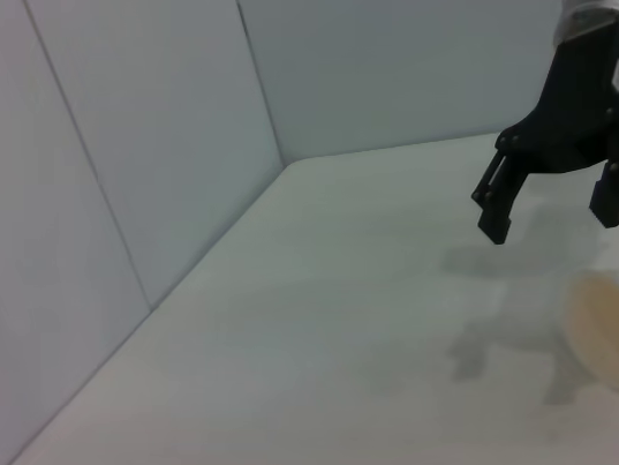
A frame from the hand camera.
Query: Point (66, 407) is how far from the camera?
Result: 0.557 metres
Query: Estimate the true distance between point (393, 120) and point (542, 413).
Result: 0.547 metres
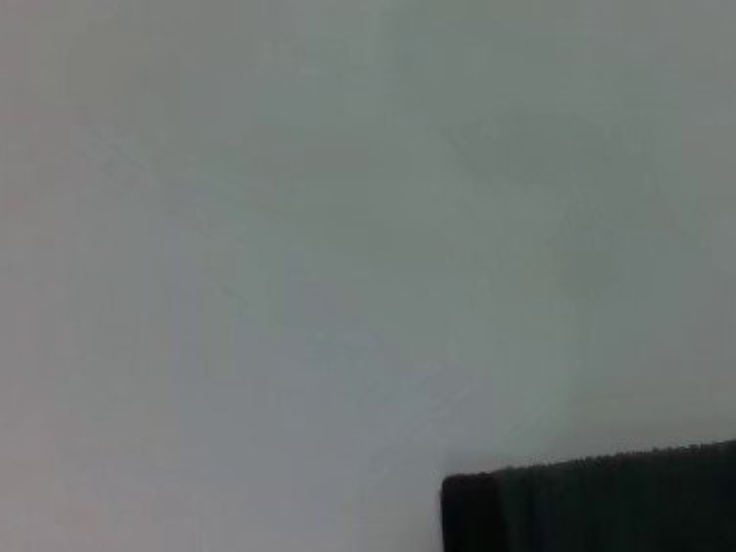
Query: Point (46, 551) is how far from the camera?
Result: 0.248 metres
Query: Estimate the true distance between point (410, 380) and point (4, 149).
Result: 0.124 metres
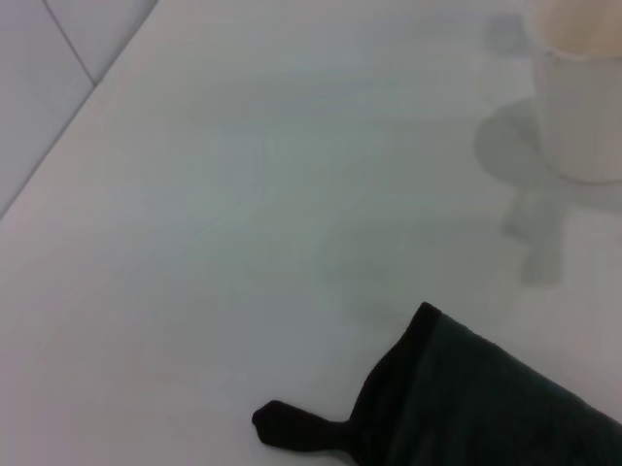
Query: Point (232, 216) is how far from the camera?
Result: 0.336 metres
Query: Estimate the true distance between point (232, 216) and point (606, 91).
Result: 0.194 metres
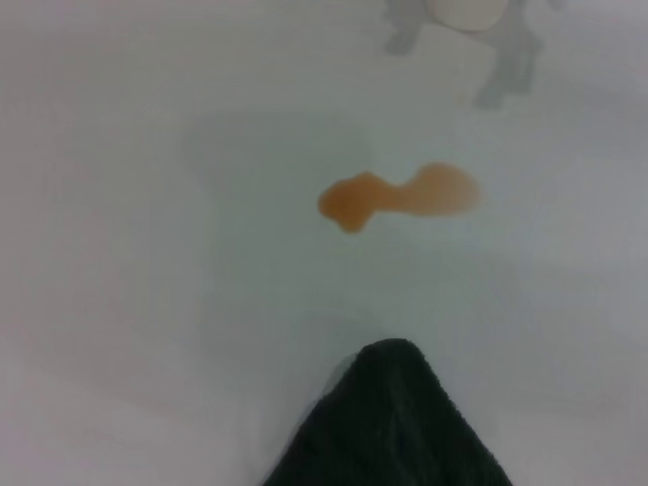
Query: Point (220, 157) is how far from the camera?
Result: 0.330 metres
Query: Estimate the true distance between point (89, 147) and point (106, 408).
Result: 0.139 metres
